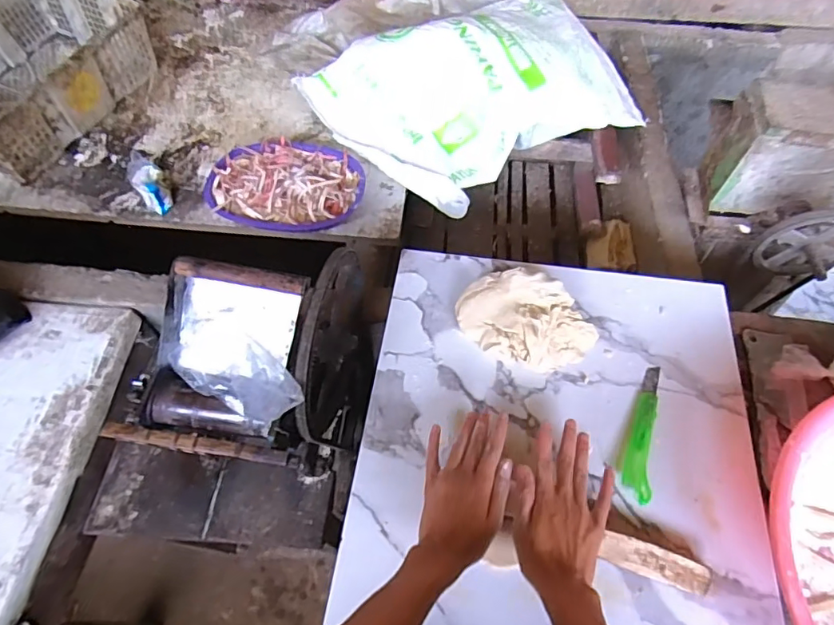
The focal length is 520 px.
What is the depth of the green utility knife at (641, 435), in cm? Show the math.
Edges: (649, 367), (640, 505)
Real span parallel to the image plane ≈ 17.8 cm
Span in the image = √((649 - 640)² + (505 - 367)²) = 138 px
Distance = focal length × real span / span in the image = 520 × 17.8 / 138 = 67.1 cm
